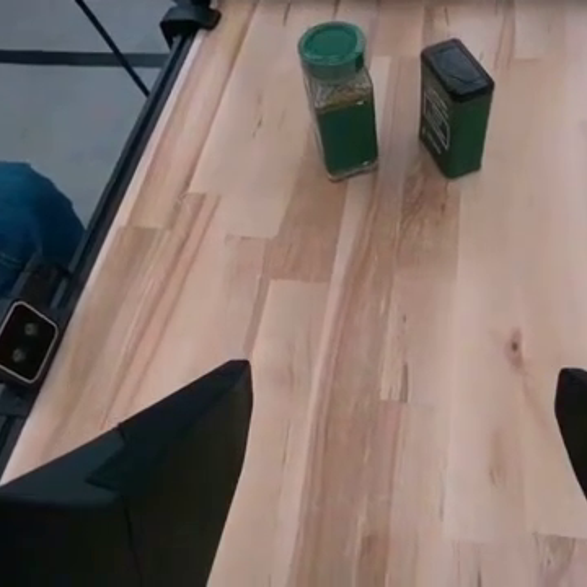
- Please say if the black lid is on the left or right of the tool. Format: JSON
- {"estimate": "right"}
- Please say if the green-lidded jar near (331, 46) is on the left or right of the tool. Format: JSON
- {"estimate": "left"}
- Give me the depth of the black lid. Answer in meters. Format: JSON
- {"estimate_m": 0.364}
